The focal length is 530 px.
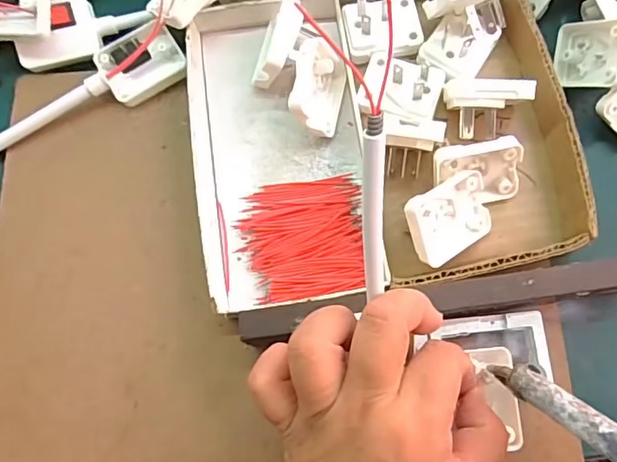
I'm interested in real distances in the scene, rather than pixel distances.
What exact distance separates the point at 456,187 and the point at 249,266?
12.3cm

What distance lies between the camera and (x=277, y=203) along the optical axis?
1.024 ft

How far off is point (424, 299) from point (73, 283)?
0.664 feet

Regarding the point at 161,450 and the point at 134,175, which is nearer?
the point at 161,450

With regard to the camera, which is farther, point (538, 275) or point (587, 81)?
point (587, 81)

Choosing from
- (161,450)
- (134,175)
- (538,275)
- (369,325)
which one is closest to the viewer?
(369,325)

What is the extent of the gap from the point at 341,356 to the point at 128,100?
0.697ft

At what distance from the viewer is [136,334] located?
30.7cm

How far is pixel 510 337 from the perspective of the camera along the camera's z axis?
0.280m

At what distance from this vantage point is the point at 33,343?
313 millimetres

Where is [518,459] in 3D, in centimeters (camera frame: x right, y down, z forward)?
(11.0, 11.9, 26.4)

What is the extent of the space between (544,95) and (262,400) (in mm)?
231

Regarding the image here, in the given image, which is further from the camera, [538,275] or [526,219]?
[526,219]

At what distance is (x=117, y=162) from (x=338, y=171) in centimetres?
13.3

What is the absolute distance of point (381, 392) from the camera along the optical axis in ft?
0.692

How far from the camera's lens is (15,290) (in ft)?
1.057

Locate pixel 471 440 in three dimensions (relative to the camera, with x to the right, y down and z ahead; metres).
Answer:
(0.071, 0.091, 0.224)

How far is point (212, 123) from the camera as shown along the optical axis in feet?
1.072

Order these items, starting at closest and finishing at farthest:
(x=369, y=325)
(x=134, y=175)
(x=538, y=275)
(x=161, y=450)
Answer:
1. (x=369, y=325)
2. (x=538, y=275)
3. (x=161, y=450)
4. (x=134, y=175)

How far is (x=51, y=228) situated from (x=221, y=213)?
9.8 cm

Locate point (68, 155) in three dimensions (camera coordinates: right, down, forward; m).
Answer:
(-0.141, -0.046, 0.341)

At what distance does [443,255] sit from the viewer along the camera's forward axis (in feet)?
0.892

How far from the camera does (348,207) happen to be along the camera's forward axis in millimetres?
305
